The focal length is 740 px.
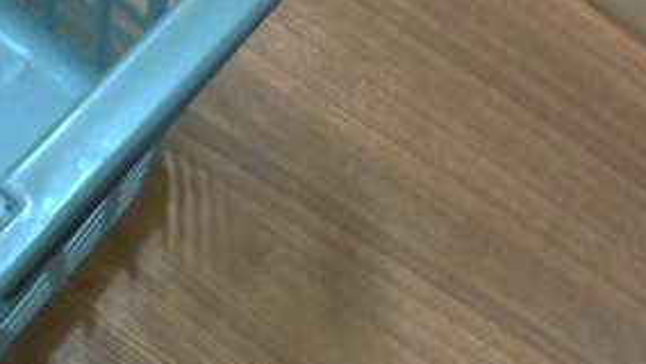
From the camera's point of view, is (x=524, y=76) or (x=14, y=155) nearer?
(x=14, y=155)

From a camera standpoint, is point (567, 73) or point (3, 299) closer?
point (3, 299)

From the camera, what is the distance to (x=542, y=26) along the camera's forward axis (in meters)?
0.53

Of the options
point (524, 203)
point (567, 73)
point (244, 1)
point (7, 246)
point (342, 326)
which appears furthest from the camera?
point (567, 73)

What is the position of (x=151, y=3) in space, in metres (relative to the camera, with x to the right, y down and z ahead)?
(-0.076, -0.078, 0.323)

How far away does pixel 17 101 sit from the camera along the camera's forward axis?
15.58 inches

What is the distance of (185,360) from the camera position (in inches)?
15.86

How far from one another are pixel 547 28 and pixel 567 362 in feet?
0.75

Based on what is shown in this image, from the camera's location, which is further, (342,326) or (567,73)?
(567,73)

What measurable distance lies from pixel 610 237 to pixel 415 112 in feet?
0.49

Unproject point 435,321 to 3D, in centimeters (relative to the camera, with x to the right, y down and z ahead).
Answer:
(6.6, 8.4, 44.6)

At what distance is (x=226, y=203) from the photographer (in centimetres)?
43.8

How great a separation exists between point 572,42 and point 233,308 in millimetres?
302

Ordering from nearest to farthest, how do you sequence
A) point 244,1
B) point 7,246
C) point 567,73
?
point 7,246 → point 244,1 → point 567,73

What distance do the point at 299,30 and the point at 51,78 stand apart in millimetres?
163

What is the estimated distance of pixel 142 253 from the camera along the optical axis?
41.6cm

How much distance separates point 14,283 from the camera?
12.7 centimetres

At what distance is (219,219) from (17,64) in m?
0.14

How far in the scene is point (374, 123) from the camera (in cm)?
47.8

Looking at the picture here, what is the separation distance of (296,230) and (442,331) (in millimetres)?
105

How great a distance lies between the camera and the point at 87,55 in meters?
0.40

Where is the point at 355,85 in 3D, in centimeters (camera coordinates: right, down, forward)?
(2.0, -6.1, 48.3)

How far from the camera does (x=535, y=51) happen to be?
0.52 m
